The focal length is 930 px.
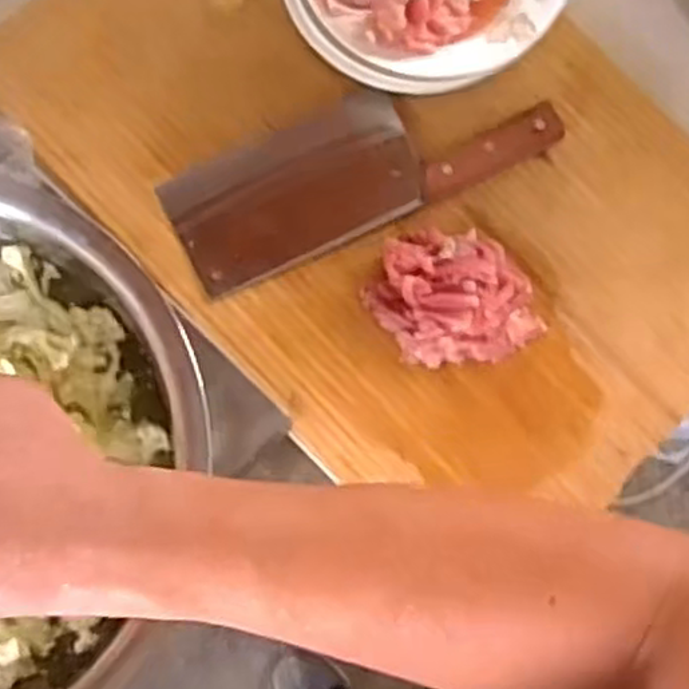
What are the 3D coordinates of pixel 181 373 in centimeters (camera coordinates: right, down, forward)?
(-9.5, 1.7, 53.4)

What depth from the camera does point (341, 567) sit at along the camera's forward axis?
342 millimetres

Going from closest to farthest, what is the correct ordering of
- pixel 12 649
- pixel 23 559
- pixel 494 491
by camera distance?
pixel 23 559 → pixel 12 649 → pixel 494 491

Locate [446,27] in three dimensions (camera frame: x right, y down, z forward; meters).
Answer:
(0.074, -0.231, 0.694)

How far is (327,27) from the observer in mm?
694

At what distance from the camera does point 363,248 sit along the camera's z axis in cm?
70.1

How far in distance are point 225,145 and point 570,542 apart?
47.9cm

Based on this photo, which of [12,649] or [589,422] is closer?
[12,649]

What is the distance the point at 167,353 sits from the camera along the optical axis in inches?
21.03

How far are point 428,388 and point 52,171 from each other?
0.330 meters

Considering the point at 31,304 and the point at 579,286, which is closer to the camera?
the point at 31,304

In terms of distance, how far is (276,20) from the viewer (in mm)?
738

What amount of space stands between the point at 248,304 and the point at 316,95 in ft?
0.573

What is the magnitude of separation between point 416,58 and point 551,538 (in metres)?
0.447

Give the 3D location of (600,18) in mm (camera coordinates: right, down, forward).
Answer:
(225, -287, 839)

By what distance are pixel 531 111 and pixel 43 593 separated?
0.526 meters

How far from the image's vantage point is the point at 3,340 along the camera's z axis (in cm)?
57.9

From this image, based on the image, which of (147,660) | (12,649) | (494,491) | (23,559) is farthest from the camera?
(147,660)

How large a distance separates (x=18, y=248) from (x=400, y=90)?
0.311 metres

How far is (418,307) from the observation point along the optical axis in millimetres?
683

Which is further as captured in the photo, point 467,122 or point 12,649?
point 467,122

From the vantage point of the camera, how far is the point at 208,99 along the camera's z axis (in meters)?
0.728

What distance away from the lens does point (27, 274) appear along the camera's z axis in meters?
0.587
